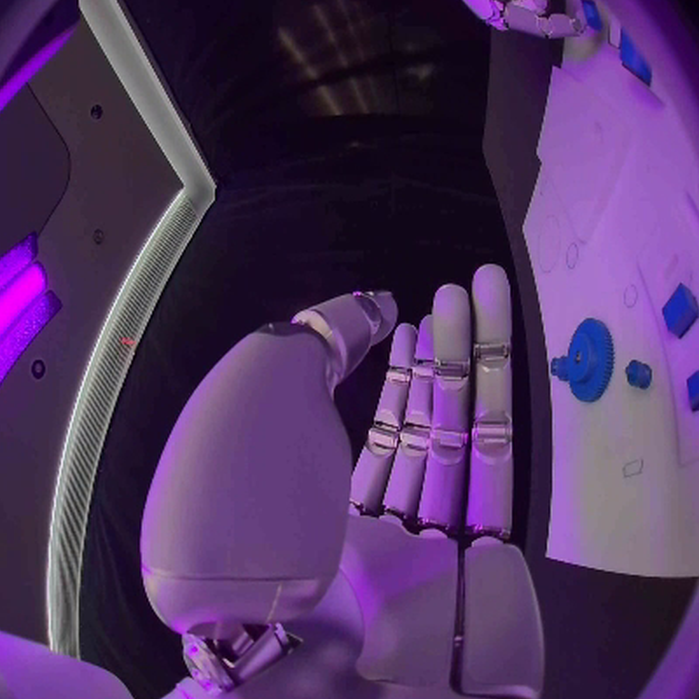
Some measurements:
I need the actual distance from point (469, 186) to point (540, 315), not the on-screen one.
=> They're about 951 mm apart.
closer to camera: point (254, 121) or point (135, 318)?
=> Looks like point (135, 318).
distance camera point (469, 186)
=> Maybe 978 mm.
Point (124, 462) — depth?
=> The depth is 747 mm.
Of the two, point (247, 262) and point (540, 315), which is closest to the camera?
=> Point (540, 315) is closest.
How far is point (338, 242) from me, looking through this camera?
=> 961 mm or so.
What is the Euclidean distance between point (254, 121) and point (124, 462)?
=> They're about 1618 mm apart.
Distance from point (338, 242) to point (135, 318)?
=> It comes to 1115 mm.
